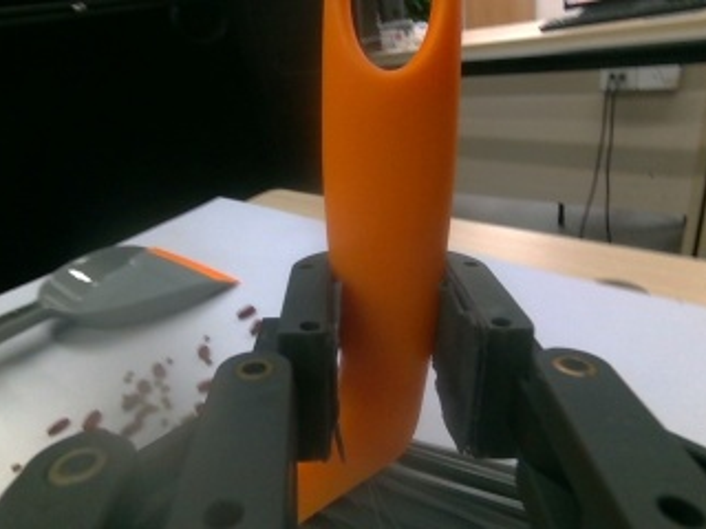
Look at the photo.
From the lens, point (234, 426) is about 6 cm away.
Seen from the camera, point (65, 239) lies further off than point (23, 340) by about 74 cm.
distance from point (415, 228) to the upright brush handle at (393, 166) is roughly 1 cm
